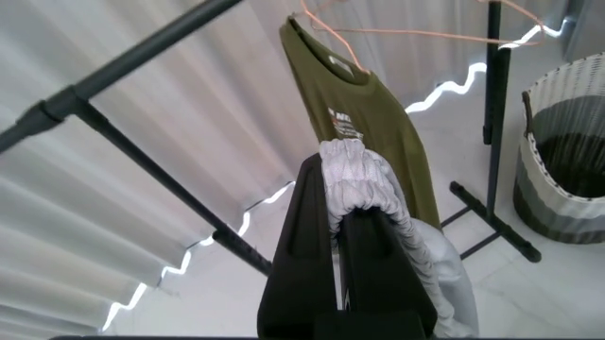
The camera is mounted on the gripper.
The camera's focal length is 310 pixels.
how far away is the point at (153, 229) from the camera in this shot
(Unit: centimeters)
144.7
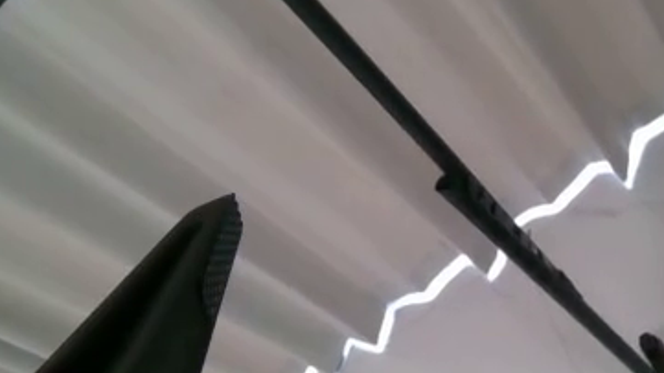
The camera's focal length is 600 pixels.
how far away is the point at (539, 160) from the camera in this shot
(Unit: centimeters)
140.5
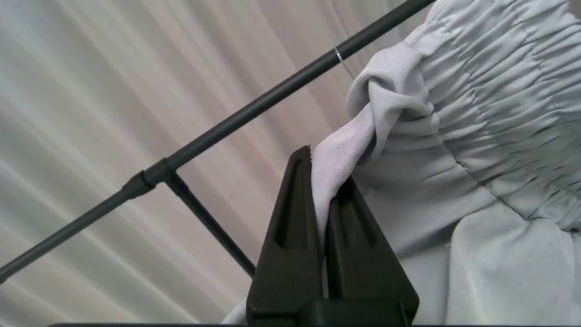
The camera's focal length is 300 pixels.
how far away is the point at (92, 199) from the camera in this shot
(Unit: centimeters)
110.5
